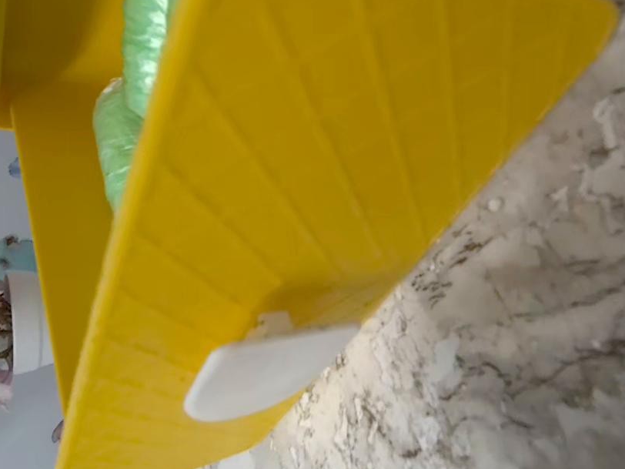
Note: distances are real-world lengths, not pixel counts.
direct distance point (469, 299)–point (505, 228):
0.7 inches
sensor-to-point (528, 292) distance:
3.9 inches
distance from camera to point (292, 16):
2.1 inches
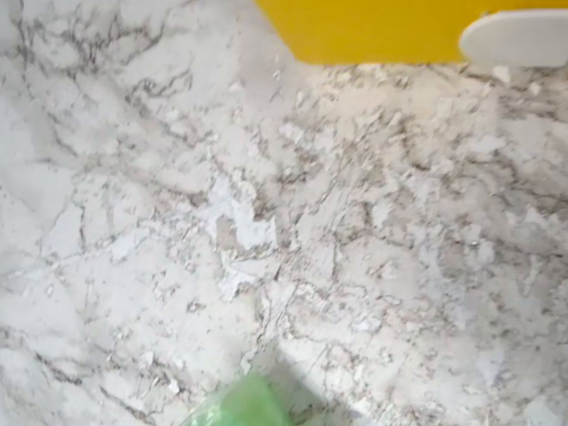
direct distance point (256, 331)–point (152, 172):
3.6 inches
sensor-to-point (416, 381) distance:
8.0 inches
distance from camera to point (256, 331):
9.1 inches
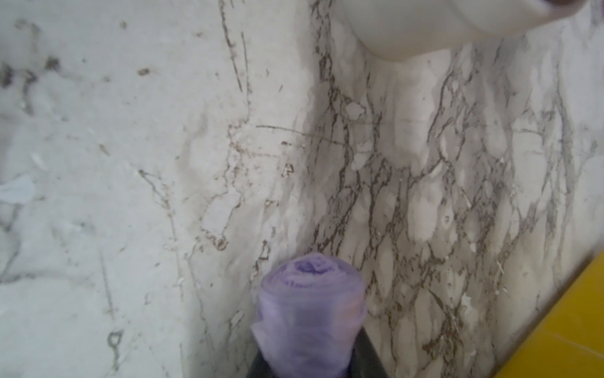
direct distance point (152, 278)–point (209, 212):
1.0 inches
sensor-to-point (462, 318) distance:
5.7 inches
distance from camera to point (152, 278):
3.3 inches
